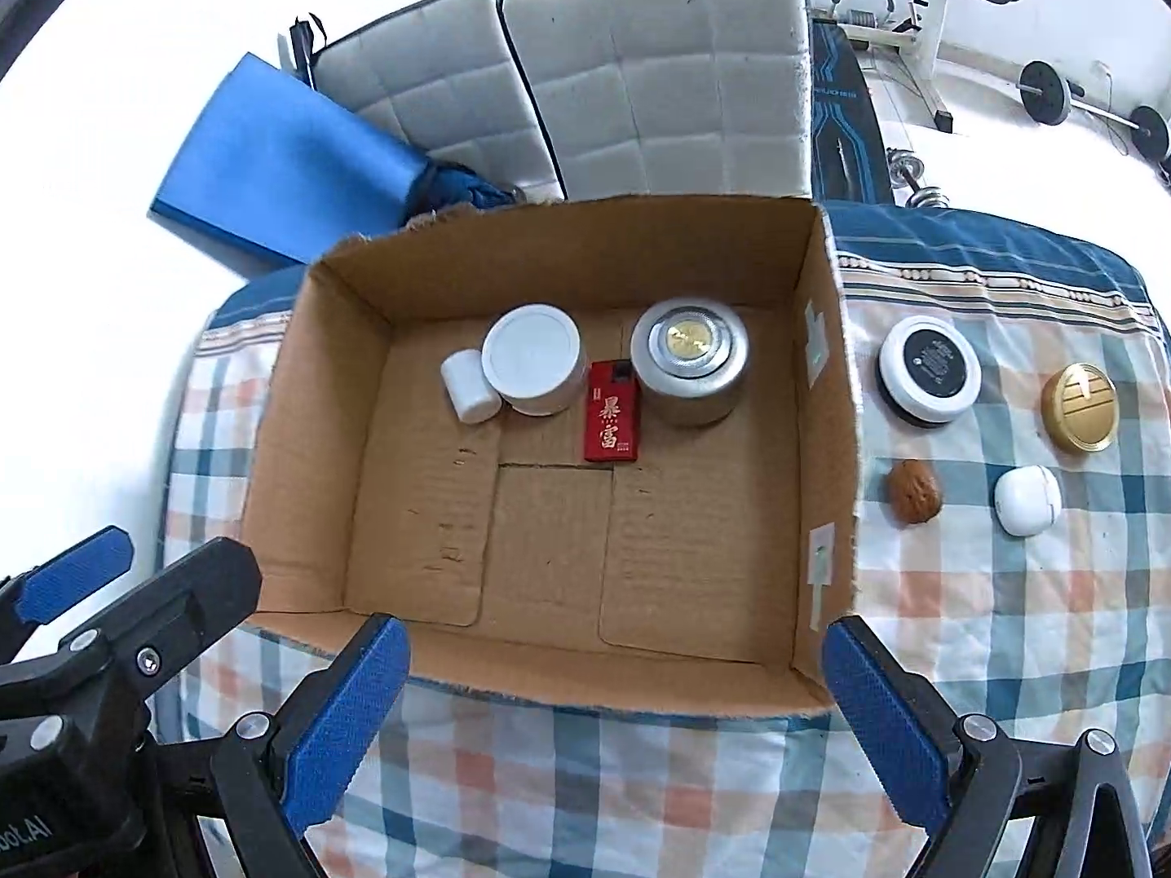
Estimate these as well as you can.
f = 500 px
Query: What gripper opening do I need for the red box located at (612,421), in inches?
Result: Something like 1.4 inches.
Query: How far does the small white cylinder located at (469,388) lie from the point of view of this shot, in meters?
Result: That's 0.318 meters.
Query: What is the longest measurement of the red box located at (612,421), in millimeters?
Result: I make the red box located at (612,421) about 68 millimeters.
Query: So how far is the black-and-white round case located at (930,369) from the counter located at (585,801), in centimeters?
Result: The distance is about 35.4 centimeters.
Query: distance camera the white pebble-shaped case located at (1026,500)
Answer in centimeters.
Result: 24.4 centimeters from the camera.
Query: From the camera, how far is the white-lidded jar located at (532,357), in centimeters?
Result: Its depth is about 30.7 centimeters.
